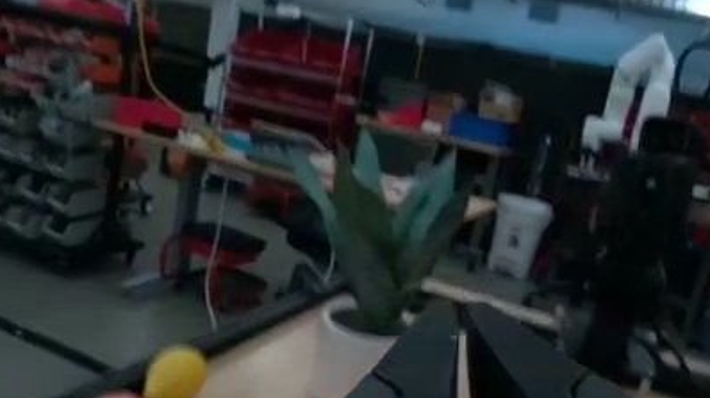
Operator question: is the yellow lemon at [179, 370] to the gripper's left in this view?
Yes.
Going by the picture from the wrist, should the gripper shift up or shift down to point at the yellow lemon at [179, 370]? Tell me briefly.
Down, in the camera frame.
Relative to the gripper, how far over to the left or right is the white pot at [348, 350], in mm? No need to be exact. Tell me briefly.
Should be 65 mm left.
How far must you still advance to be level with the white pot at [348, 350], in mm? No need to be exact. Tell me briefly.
Roughly 341 mm.
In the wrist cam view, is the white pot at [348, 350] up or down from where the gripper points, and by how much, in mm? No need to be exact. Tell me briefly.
About 211 mm down.
